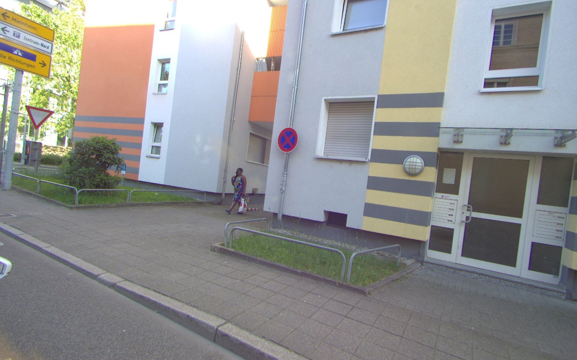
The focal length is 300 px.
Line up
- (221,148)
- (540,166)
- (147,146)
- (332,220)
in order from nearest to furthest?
(540,166)
(332,220)
(221,148)
(147,146)

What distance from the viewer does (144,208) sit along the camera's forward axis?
935 cm

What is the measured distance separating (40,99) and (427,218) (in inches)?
1338

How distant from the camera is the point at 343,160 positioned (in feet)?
21.4

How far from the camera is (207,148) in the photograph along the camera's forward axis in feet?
39.7

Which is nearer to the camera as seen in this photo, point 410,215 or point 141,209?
point 410,215

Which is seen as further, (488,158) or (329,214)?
(329,214)

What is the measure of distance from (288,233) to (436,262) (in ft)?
10.6

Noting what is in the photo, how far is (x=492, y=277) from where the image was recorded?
5220 mm

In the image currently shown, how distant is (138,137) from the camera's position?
45.6 ft

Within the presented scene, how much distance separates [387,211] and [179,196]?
8.28 metres

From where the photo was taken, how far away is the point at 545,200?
5.15m

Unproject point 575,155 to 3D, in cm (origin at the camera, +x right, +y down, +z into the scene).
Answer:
(465, -51, 483)

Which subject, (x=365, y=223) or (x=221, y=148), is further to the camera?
(x=221, y=148)

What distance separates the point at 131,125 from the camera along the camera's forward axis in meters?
14.1

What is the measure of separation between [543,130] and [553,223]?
1.55m

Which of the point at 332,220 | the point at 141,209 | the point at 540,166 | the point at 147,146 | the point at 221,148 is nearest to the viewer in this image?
the point at 540,166

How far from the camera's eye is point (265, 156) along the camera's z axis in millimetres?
15510

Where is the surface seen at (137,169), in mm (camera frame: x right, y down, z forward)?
(-7106, -852, 13830)

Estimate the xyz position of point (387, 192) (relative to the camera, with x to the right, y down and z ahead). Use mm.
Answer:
(2004, 86, 6076)

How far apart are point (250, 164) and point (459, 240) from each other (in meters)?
9.78

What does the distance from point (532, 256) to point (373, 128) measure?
3.61 m

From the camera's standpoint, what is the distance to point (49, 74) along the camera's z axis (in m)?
10.0
